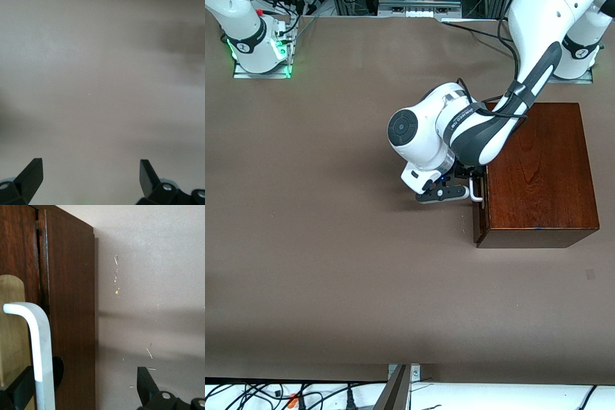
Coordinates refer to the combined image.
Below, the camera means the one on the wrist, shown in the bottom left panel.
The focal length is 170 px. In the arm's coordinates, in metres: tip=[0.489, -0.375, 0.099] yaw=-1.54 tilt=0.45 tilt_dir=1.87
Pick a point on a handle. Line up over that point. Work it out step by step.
Handle: pixel (39, 348)
Spot straight below the gripper: (121, 332)
Gap right in the image ≈ -0.012 m
Gap up in the image ≈ 0.041 m (measured parallel to the ground, though from here the point appears below the landing spot)
Image right, in the arm's axes = (cos(yaw), sin(yaw)) = (cos(-1.54), sin(-1.54)) = (0.031, -1.000)
Image up, in the arm's axes = (-sin(yaw), cos(yaw)) = (1.000, 0.031)
Move = gap right × image right + gap up × image up = -0.012 × (0.031, -1.000) + 0.041 × (1.000, 0.031) = (0.041, 0.013) m
New position = tip + move = (0.489, -0.375) + (0.041, 0.013) = (0.530, -0.362) m
Distance to move = √(0.041² + 0.013²) = 0.043 m
Already lined up (within 0.02 m)? 0.043 ≥ 0.02, so no
